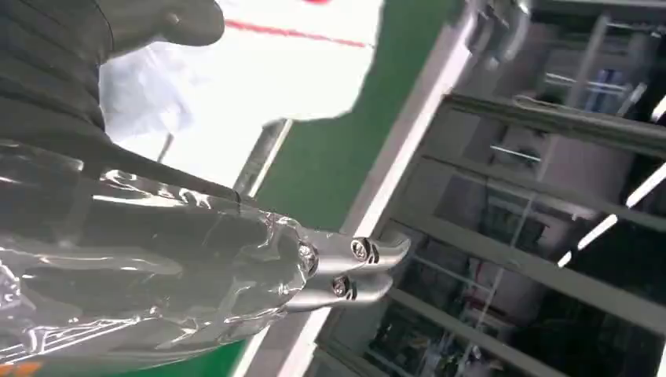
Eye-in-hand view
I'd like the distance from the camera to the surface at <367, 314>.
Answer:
About 2.601 meters.
